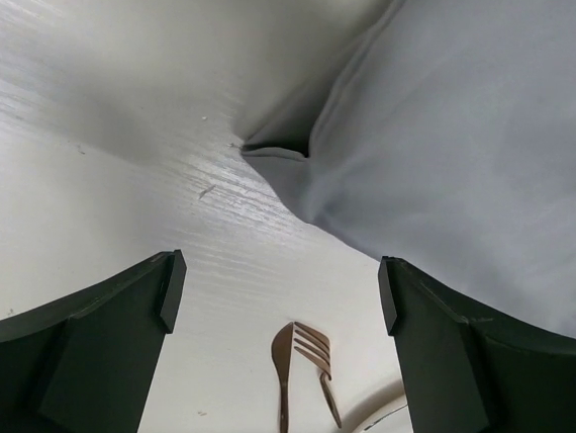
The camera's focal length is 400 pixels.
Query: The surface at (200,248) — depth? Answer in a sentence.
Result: The surface at (200,248) is at a depth of 20.1 centimeters.
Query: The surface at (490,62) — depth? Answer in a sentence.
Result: The surface at (490,62) is at a depth of 18.2 centimeters.
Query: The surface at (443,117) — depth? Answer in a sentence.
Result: The surface at (443,117) is at a depth of 19.4 centimeters.
